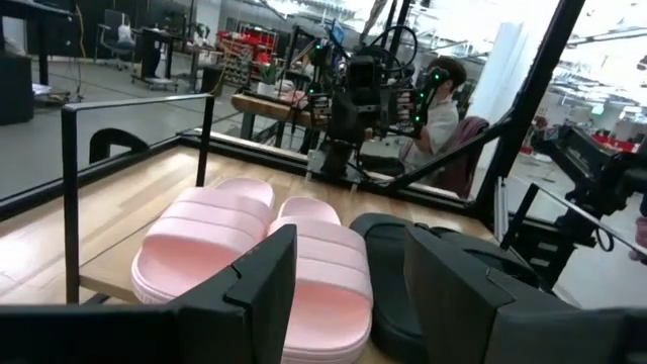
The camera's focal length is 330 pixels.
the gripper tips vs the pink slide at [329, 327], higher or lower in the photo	Higher.
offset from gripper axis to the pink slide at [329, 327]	Left by 1 centimetre and down by 12 centimetres.
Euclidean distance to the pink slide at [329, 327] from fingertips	14 centimetres.
